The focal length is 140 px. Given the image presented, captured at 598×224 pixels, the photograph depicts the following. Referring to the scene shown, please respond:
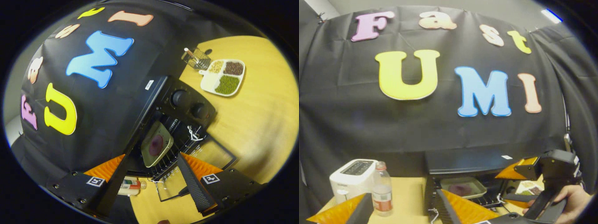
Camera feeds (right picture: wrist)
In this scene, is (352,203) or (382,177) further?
(382,177)

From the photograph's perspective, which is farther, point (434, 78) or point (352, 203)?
point (434, 78)

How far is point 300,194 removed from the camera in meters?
0.298

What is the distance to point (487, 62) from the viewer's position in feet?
2.871

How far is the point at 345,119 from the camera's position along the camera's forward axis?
1.927 feet

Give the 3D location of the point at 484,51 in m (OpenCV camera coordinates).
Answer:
(0.286, -0.473, 0.886)

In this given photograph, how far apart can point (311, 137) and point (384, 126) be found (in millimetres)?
461

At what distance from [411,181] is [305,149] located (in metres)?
0.683

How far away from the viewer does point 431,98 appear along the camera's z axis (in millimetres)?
737

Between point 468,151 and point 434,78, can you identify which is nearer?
point 468,151

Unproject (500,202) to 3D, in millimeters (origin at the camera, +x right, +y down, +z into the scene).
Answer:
(238, 361, 413)

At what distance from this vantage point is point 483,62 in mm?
866

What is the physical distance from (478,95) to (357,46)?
31.20 inches

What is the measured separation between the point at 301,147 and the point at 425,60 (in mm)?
935

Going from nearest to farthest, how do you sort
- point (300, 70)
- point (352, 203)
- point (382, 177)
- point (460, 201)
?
1. point (352, 203)
2. point (460, 201)
3. point (382, 177)
4. point (300, 70)

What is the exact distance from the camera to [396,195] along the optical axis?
18.91 inches

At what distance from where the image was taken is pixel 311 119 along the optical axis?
0.507 metres

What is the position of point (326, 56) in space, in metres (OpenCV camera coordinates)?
(-0.689, -0.443, 0.571)

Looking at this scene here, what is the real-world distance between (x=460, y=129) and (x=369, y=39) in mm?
822

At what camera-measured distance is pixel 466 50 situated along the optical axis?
2.766ft

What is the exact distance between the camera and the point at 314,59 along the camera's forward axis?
53.6 cm

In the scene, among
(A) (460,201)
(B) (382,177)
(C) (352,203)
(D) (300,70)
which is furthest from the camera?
(D) (300,70)

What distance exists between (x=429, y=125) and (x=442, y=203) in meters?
0.619
